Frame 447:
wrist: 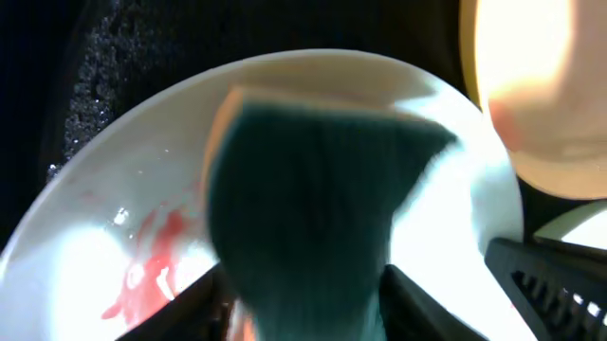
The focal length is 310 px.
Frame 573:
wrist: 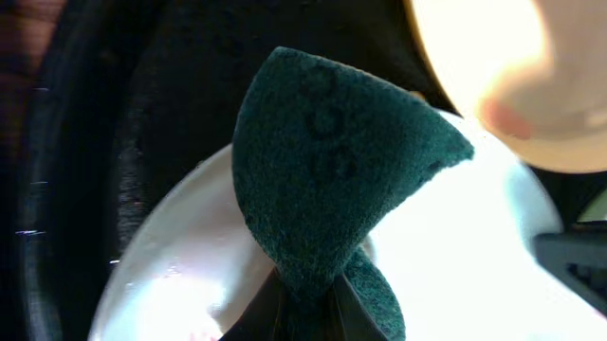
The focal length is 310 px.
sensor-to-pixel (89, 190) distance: 10.4 cm
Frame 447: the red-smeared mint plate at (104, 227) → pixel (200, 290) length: 3.7 cm
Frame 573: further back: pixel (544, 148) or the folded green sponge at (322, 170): pixel (544, 148)
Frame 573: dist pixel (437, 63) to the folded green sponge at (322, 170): 8.4 cm
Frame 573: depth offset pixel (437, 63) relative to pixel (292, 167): 5.1 cm
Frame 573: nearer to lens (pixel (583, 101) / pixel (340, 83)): pixel (340, 83)
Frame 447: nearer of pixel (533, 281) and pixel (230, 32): pixel (230, 32)
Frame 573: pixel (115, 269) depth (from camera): 10.9 cm
